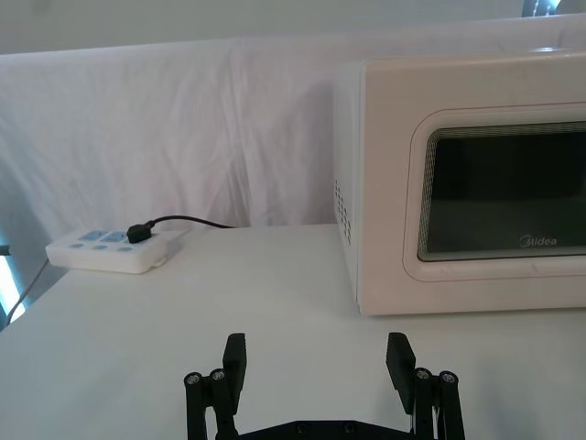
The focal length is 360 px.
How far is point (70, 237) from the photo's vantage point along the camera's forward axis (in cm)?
56.0

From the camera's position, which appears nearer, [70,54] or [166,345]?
[166,345]

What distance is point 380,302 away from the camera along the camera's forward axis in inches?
14.17

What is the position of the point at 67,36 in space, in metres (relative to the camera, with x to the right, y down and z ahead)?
(-0.482, -0.386, 0.756)

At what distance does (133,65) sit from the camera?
603 mm

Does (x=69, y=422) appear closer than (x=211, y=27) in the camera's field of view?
Yes

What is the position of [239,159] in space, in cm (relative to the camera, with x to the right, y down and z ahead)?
(-10.3, -11.0, 65.7)

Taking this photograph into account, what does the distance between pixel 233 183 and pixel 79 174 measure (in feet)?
0.964

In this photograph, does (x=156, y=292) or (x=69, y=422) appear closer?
(x=69, y=422)

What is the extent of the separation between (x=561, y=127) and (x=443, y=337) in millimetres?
209

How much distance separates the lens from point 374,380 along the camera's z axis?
11.99 inches

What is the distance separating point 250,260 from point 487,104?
1.155 feet

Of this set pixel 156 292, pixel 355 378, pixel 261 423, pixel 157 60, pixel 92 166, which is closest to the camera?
pixel 261 423

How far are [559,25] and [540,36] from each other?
0.103 feet

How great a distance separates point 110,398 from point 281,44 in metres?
0.537

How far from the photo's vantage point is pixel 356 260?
0.352 meters

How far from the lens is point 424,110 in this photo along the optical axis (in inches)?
11.17

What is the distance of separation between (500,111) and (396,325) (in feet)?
0.717

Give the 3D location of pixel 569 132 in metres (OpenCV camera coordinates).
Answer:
(0.225, -0.072, 0.296)

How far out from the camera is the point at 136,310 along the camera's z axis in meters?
0.421

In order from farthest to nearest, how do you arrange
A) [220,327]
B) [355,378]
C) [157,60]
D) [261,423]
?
[157,60] > [220,327] > [355,378] > [261,423]

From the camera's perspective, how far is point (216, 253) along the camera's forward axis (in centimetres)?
54.6

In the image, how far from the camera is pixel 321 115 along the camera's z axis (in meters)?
0.626
